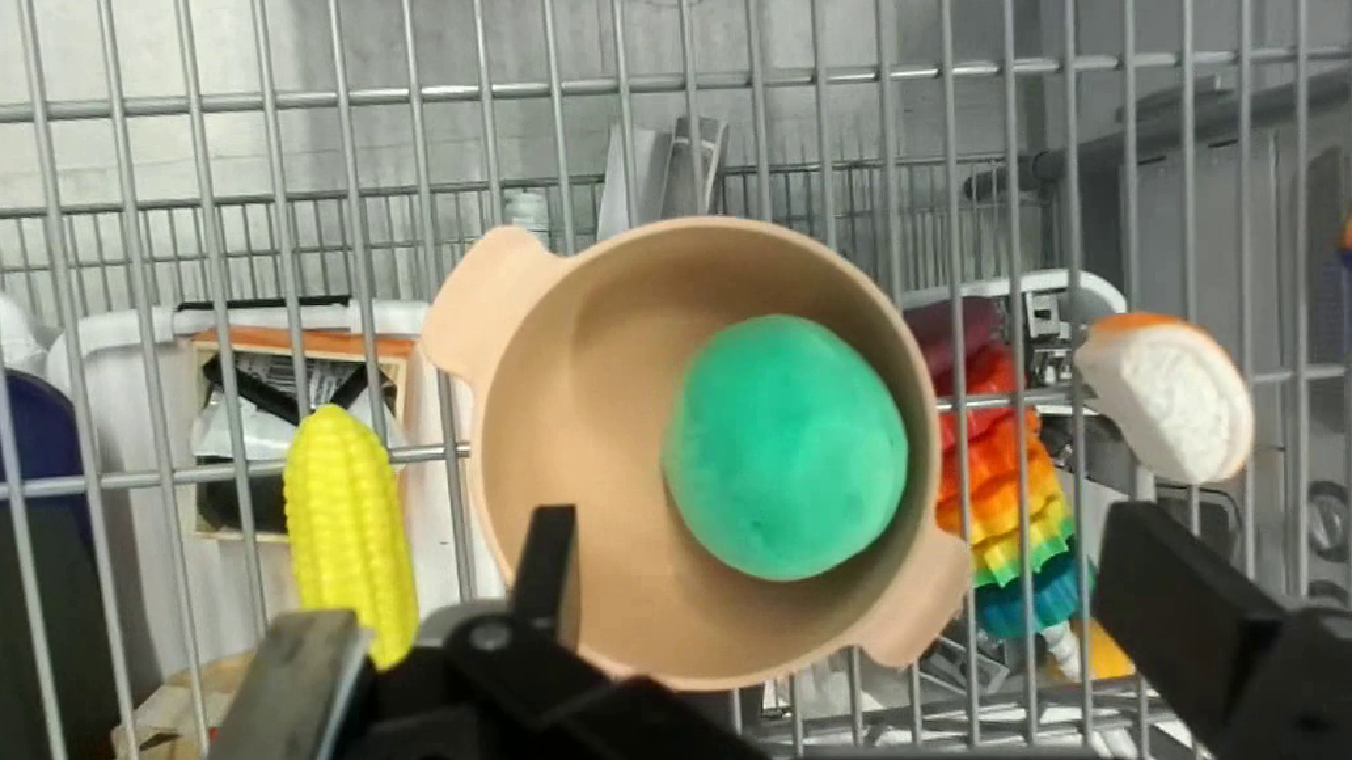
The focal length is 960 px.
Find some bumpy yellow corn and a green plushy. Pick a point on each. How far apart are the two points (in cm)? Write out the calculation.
Bumpy yellow corn: at (350, 552), depth ≈ 26.9 cm
Green plushy: at (786, 430), depth ≈ 24.8 cm
Difference in the image plane ≈ 12.4 cm
Depth difference = 26.9 - 24.8 = 2.1 cm
Distance = √(difference in the image plane² + depth difference²) = √(12.4² + 2.1²) = 12.6 cm
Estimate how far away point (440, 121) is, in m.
0.944
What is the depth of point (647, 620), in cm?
28.0
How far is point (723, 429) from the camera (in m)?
0.257
